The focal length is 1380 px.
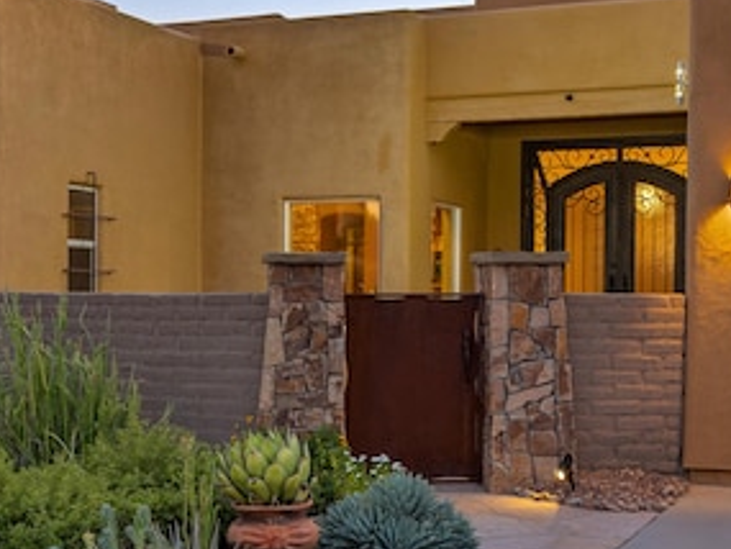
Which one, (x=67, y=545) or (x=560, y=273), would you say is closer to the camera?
(x=67, y=545)

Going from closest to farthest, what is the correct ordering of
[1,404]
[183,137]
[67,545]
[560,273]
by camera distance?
[67,545] → [1,404] → [560,273] → [183,137]

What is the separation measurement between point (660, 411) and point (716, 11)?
3.20 m

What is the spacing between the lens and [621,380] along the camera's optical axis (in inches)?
442

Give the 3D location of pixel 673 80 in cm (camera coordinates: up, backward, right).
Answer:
(215, -1561, 340)

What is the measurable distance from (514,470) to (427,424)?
0.83 metres

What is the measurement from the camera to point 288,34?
16.1 metres

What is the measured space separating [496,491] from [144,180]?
6525 mm

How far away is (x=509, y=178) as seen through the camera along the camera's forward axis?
58.6ft

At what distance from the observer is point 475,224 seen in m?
17.8

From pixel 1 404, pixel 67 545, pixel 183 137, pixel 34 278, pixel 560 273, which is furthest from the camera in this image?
pixel 183 137

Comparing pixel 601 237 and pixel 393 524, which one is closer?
pixel 393 524

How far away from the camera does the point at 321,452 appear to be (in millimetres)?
8948

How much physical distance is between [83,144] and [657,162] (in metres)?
6.92

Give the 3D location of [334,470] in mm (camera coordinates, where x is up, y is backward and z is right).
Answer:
(-1239, -8758, -197)

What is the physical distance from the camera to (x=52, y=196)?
45.3 ft

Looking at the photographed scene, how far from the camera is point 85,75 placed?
14.3 m

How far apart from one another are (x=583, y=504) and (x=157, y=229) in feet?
23.3

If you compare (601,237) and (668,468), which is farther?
(601,237)

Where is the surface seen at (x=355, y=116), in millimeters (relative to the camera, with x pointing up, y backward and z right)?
(1816, -15945, -122)

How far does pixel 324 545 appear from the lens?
7681 mm

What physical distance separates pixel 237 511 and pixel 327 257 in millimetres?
3870

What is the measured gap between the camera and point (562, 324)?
10913 mm
